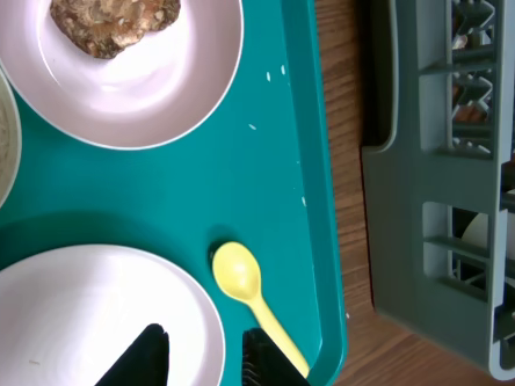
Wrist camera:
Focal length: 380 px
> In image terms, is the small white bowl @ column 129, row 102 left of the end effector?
yes
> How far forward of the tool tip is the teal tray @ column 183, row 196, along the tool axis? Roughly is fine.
16 cm
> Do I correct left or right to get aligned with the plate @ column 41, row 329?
left
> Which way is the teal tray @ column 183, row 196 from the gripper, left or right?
left
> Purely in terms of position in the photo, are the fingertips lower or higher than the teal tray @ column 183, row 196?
lower
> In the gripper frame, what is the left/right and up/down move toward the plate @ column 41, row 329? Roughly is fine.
11 cm to the left; 10 cm down
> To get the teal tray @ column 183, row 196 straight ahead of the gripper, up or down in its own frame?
down
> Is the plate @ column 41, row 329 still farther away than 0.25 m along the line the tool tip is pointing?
no
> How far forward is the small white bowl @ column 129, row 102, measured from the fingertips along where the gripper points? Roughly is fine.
16 cm
